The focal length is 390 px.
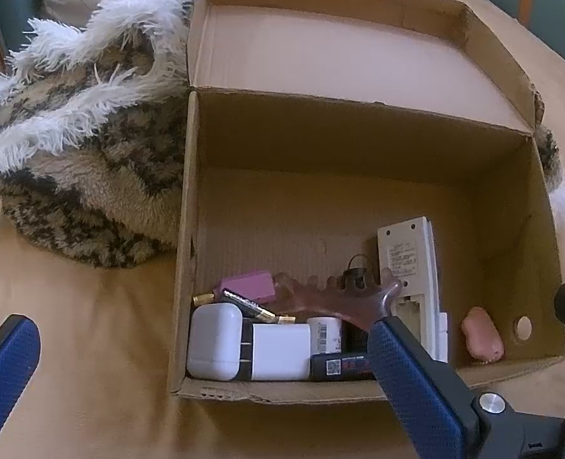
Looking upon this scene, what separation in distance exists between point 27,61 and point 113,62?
112 millimetres

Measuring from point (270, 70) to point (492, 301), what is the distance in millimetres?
282

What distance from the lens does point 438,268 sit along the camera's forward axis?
33.8 centimetres

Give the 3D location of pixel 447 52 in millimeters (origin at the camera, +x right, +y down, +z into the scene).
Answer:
(179, -175, 352)

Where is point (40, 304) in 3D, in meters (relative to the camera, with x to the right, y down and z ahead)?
(-0.194, 0.065, 0.272)

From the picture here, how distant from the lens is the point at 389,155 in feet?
1.035

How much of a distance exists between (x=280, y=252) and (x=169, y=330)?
107 millimetres

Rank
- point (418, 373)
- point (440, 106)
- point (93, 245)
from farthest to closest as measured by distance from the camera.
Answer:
point (93, 245) → point (440, 106) → point (418, 373)

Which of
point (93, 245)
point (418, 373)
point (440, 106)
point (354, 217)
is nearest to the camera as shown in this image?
point (418, 373)

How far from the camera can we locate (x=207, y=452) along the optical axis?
0.234 m

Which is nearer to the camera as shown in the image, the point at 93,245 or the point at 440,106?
the point at 440,106

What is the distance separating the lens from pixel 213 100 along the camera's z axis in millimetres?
240

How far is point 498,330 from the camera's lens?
0.315 meters

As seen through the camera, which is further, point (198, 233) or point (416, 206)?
point (416, 206)

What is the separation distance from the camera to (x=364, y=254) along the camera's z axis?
328mm

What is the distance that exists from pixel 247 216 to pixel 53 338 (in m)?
0.185

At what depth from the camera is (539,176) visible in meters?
0.275

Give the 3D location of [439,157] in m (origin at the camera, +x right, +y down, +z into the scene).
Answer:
(0.137, -0.059, 0.316)

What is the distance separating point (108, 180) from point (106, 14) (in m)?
0.140

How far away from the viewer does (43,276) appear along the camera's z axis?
287 mm

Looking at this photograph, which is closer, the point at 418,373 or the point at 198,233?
the point at 418,373

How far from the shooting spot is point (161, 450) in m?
0.228

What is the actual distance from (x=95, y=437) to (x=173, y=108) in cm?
26.0
